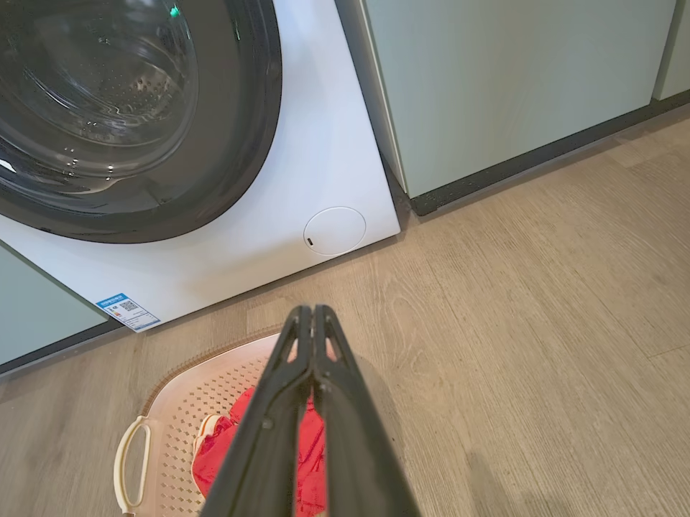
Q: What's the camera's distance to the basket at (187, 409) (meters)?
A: 0.486 meters.
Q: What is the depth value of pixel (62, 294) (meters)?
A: 0.629 meters.
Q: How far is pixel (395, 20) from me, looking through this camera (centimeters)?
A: 44.3 centimeters.
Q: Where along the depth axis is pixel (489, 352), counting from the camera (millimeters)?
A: 522 millimeters.
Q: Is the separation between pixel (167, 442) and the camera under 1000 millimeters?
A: Yes.
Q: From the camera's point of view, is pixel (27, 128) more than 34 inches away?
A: No.
